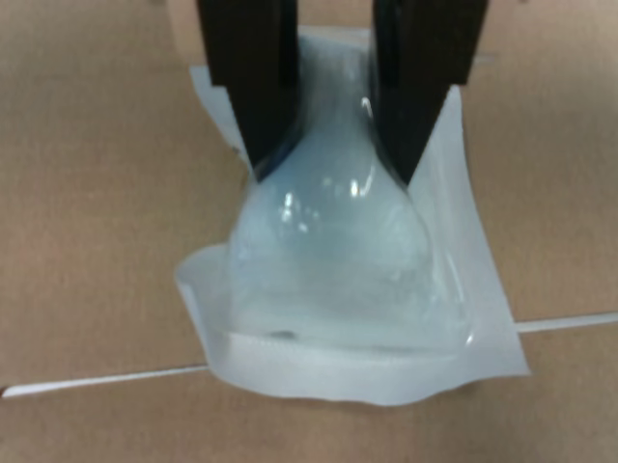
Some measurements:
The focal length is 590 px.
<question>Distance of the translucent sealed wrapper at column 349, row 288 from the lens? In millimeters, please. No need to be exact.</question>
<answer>Maybe 110 mm.</answer>
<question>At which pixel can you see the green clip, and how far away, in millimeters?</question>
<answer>No green clip in view, so I can't say.</answer>
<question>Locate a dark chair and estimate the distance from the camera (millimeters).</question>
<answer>I'd need a view that shows the dark chair, and this one doesn't.</answer>
